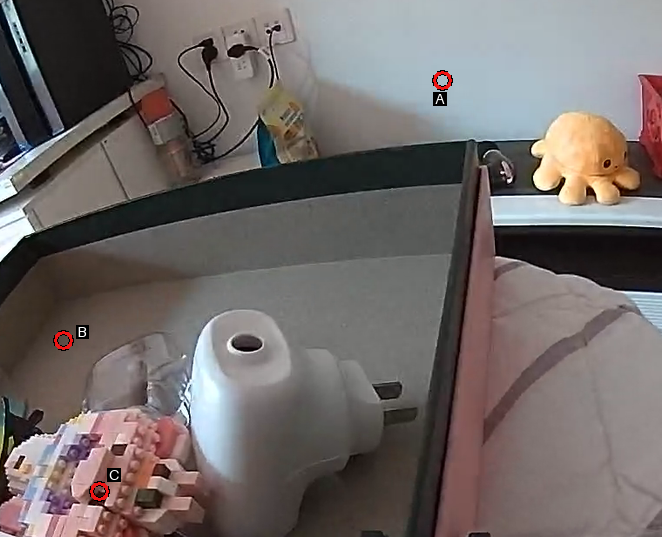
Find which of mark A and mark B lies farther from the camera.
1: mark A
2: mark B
1
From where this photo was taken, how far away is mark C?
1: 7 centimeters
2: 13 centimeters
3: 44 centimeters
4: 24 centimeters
2
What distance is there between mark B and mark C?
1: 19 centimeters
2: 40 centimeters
1
